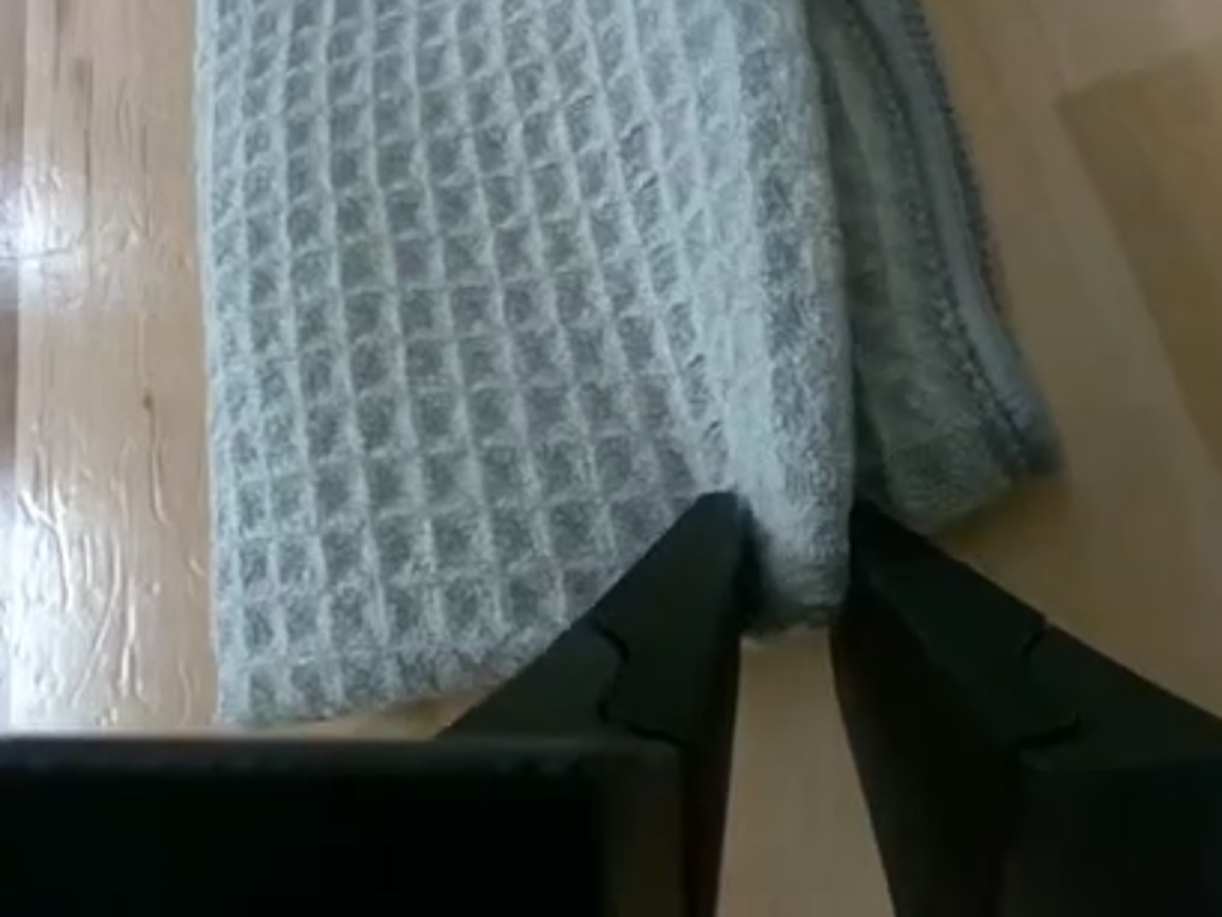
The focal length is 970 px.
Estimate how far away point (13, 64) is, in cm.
20.5
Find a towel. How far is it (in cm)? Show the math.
Location: (593, 246)
Edges: (204, 283), (987, 255)
Size in pixels = √((987 - 204)² + (283 - 255)²) = 784 px
Actual size ≈ 11.0 cm
Depth = focal length · actual size / size in pixels = 970 · 11.0 / 784 = 13.6 cm
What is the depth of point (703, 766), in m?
0.064
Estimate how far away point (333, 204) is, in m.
0.140
